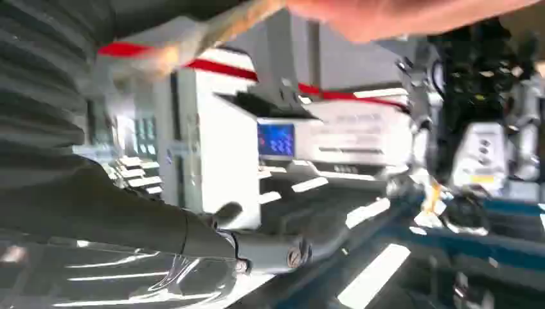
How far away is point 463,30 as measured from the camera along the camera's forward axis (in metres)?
1.51
